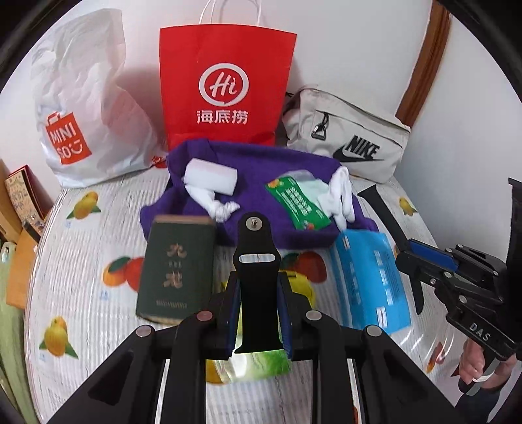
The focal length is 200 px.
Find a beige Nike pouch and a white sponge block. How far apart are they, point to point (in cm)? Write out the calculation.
Beige Nike pouch: pixel (349, 133), depth ≈ 37.4 cm
White sponge block: pixel (210, 176), depth ≈ 29.7 cm
Gap across the image ≈ 30.2 cm
Depth gap = 37.4 - 29.7 = 7.7 cm
Distance = sqrt(gap across the image^2 + depth gap^2) = sqrt(30.2^2 + 7.7^2) = 31.2 cm
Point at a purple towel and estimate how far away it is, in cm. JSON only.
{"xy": [261, 182], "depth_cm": 36.7}
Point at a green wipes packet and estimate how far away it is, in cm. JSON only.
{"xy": [299, 205], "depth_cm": 33.2}
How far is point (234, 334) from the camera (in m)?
0.076
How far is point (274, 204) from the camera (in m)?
0.339
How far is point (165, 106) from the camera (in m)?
0.294
